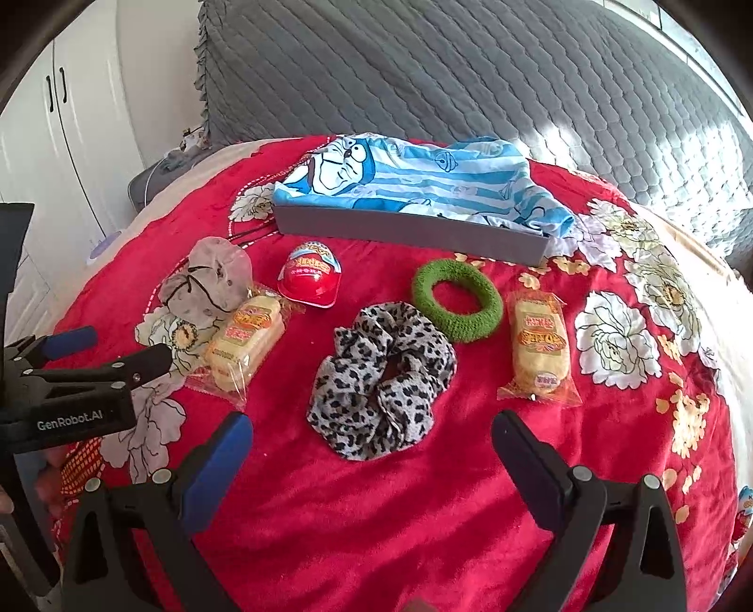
The leopard scrunchie at pixel 383,382 vs the red egg-shaped candy: smaller in real life is the red egg-shaped candy.
If the leopard scrunchie at pixel 383,382 were picked up and set down at the beige sheer scrunchie at pixel 209,279, it would have traveled across the image to the left.
For the blue striped cartoon cloth at pixel 414,174 to end up where the shallow grey box at pixel 410,231 is, the camera-frame move is 1.0 inches to the left, 5.4 inches down and 4.7 inches back.
